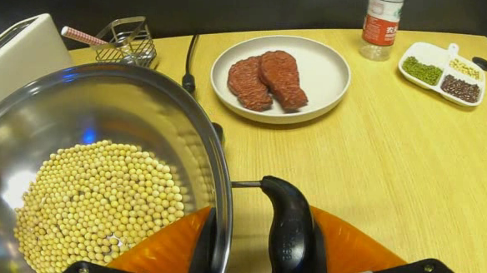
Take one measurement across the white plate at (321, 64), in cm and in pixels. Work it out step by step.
Actual size ≈ 20.6 cm
Opposite edges: (211, 79), (349, 79)
Apparent size = 349 - 211 = 138 px
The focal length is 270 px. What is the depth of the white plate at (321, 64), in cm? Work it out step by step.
Depth = focal length × actual size / apparent size = 270 × 20.6 / 138 = 40.3 cm
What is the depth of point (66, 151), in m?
0.22
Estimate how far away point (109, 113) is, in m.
0.22
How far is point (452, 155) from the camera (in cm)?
26.7
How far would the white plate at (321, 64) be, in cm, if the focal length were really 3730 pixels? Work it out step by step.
Depth = focal length × actual size / apparent size = 3730 × 20.6 / 138 = 556.8 cm
